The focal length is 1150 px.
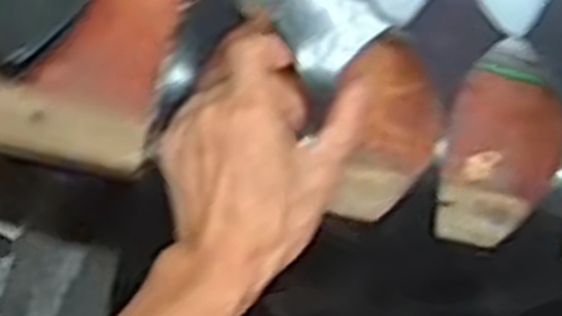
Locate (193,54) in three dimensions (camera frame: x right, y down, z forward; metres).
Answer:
(-0.050, -0.059, 0.648)

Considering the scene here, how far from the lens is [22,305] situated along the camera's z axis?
1561mm

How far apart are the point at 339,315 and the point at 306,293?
1.20 inches

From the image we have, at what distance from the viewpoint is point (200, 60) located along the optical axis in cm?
65.0

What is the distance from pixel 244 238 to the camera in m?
0.601

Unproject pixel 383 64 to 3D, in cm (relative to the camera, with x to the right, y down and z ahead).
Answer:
(6.1, -5.6, 69.3)

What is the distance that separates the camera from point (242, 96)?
60.8 cm

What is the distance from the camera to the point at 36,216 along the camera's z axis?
1.600 meters

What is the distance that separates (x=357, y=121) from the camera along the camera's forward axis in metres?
0.628

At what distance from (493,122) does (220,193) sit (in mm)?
182

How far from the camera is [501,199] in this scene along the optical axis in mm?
666

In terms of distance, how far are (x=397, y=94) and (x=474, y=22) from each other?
65 millimetres

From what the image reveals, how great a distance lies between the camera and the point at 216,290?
0.592 meters

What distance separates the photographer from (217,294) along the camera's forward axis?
1.943 ft

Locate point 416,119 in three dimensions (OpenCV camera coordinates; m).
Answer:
(0.080, -0.023, 0.691)
